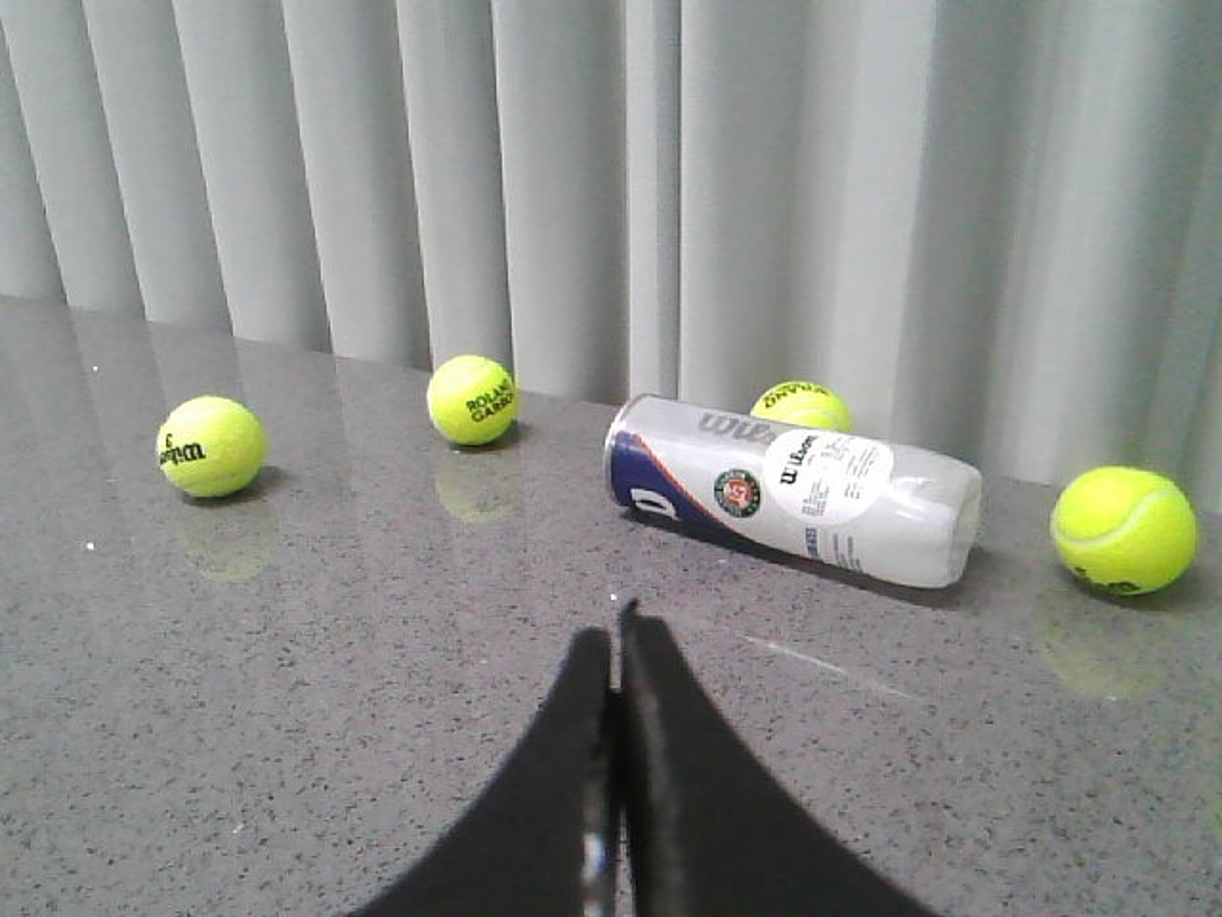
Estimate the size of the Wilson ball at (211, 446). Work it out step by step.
Real size ≈ 6.7 cm
Edge pixels: (195, 398), (227, 494)
Size in the image = √((227 − 195)² + (494 − 398)²) = 101 px
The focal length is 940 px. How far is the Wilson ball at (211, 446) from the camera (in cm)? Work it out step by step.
Distance from the camera = focal length × real size / size in the image = 940 × 6.7 / 101 = 62.4 cm
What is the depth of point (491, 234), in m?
0.80
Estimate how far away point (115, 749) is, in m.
0.41
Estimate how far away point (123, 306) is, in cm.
110.0
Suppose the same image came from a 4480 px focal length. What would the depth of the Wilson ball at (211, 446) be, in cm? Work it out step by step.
Distance from the camera = focal length × real size / size in the image = 4480 × 6.7 / 101 = 297.2 cm
